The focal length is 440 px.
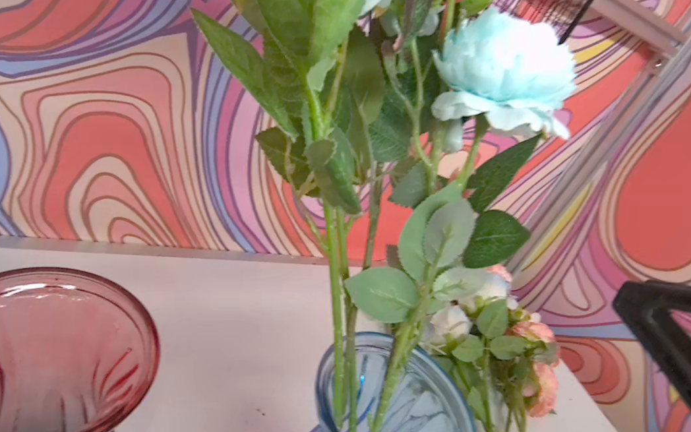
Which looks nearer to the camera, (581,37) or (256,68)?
(256,68)

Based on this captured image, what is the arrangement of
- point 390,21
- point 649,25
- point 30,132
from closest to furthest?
1. point 390,21
2. point 30,132
3. point 649,25

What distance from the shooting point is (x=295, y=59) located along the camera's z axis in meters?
0.193

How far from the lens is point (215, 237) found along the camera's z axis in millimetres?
634

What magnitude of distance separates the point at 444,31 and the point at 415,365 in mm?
185

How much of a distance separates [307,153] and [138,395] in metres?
0.130

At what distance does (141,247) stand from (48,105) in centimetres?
19.5

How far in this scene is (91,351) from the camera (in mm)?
232

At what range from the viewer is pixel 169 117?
51.9 centimetres

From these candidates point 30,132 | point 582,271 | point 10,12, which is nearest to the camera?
point 10,12

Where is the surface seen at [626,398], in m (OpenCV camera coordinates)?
(0.463, 0.284, 0.728)

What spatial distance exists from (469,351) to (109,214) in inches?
19.58

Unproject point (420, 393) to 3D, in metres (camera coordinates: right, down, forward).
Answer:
(0.048, 0.107, 0.279)

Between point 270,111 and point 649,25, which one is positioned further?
point 649,25

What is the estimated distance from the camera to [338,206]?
0.687ft

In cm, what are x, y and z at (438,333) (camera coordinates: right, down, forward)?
(12.8, 15.5, 61.2)

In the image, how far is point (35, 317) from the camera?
0.220 metres

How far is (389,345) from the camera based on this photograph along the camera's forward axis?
28.1 centimetres

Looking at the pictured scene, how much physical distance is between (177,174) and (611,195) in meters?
0.716

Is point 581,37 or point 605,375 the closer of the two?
point 581,37

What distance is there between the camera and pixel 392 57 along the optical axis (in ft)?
0.718

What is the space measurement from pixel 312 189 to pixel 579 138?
2.408ft

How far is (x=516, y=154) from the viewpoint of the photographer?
0.774ft
